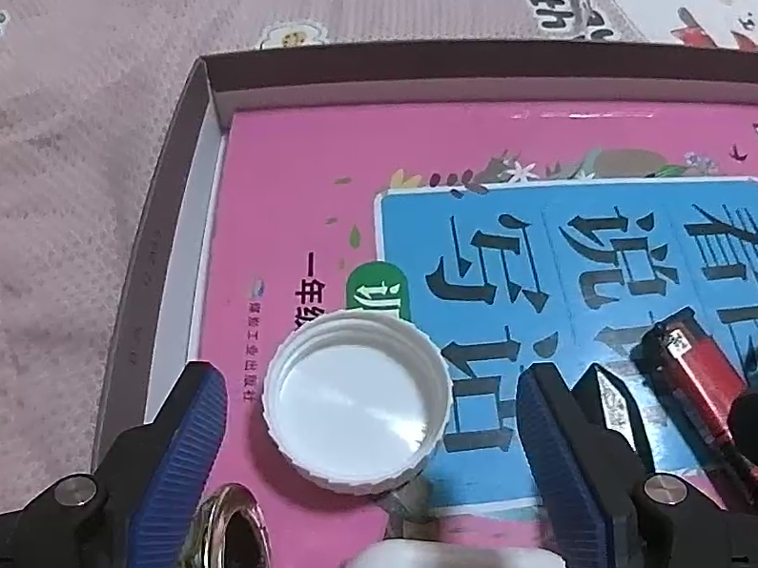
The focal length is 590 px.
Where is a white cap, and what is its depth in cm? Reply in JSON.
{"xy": [356, 404], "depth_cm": 15.3}
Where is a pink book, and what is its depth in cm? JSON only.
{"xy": [482, 159], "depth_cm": 22.5}
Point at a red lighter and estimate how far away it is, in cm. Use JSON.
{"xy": [692, 378], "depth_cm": 15.3}
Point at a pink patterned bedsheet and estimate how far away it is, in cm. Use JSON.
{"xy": [6, 140], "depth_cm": 22.8}
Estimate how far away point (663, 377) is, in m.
0.165
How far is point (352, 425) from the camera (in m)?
0.148
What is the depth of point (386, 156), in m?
0.226
